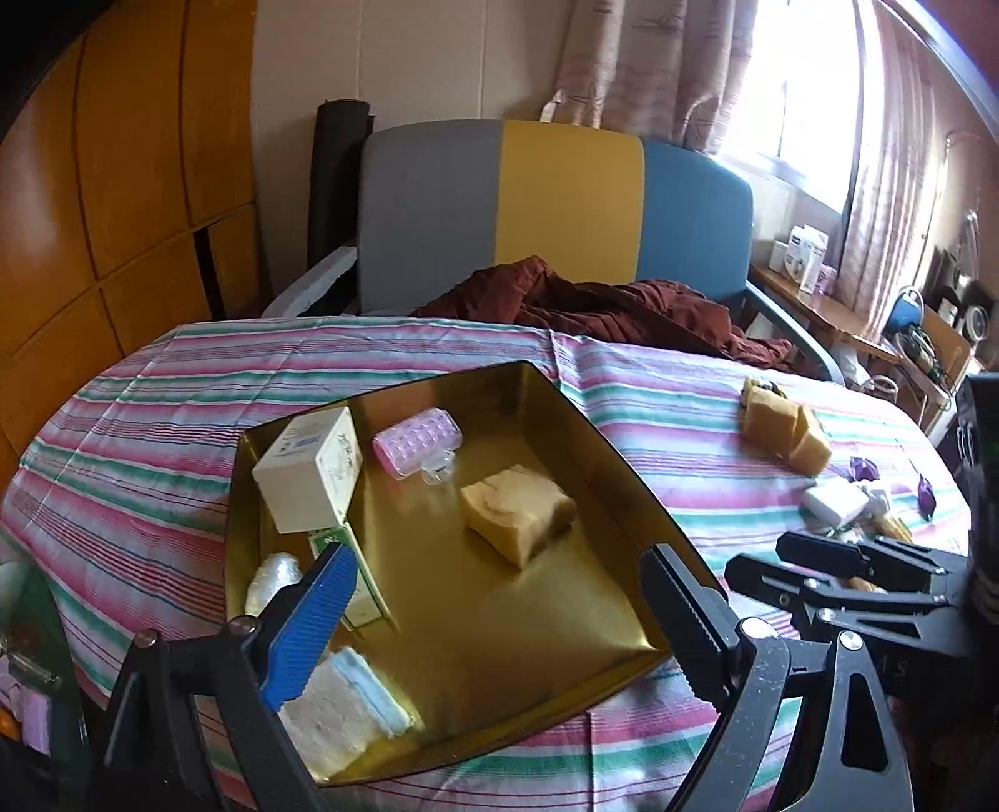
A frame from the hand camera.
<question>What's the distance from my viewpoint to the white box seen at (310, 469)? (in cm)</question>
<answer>21.7 cm.</answer>
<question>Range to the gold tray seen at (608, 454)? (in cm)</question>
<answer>27.8 cm.</answer>
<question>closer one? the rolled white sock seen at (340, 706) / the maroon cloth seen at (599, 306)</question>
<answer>The rolled white sock.</answer>
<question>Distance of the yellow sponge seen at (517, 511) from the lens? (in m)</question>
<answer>0.250 m.</answer>
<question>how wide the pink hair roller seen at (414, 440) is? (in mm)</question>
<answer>70 mm.</answer>
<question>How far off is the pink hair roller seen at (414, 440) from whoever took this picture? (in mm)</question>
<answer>306 mm.</answer>
